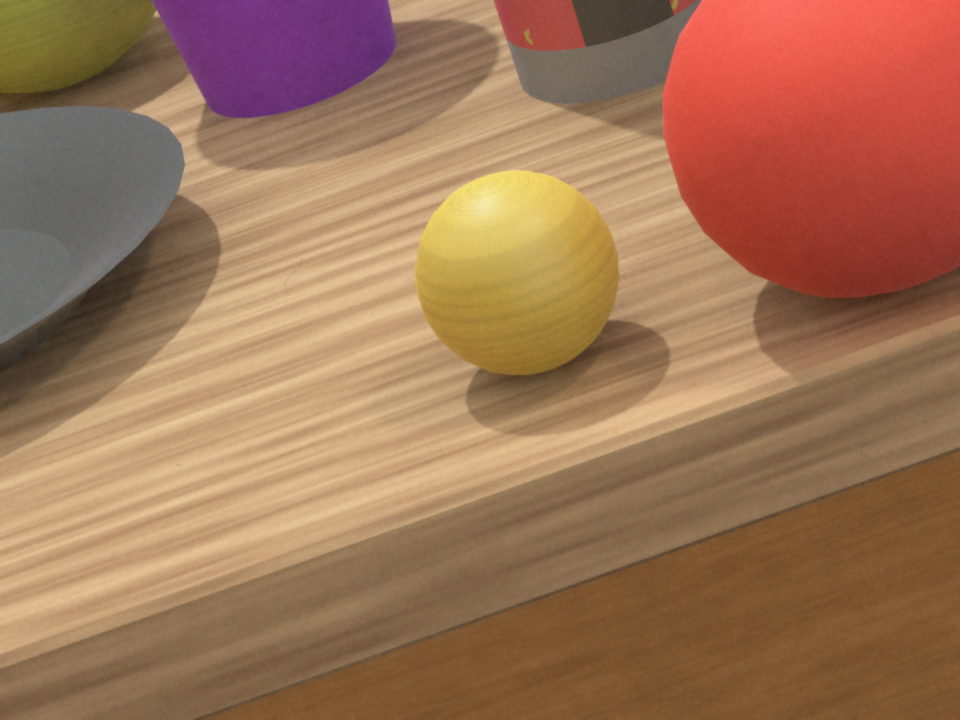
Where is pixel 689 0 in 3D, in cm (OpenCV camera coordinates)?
(5.2, -9.0, 73.6)

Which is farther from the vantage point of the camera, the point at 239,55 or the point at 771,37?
the point at 239,55

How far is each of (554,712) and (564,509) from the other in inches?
39.78

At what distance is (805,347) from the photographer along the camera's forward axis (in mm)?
597

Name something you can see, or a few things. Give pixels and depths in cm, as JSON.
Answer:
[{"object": "ball", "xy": [517, 272], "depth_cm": 59.6}]

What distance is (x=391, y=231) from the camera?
70.8cm

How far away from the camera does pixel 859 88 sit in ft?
1.85

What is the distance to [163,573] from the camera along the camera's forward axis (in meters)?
0.59

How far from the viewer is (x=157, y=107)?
0.83 metres

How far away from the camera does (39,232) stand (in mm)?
764

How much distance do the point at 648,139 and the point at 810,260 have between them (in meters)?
0.14

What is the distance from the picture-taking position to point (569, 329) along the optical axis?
23.73 inches

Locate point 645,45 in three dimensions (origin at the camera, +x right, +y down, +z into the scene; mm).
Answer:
(41, -78, 733)

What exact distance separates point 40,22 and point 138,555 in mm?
267

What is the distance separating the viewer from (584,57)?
735mm

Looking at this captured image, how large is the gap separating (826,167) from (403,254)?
0.508ft

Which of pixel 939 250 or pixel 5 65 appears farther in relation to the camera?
pixel 5 65

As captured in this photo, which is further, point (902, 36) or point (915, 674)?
point (915, 674)
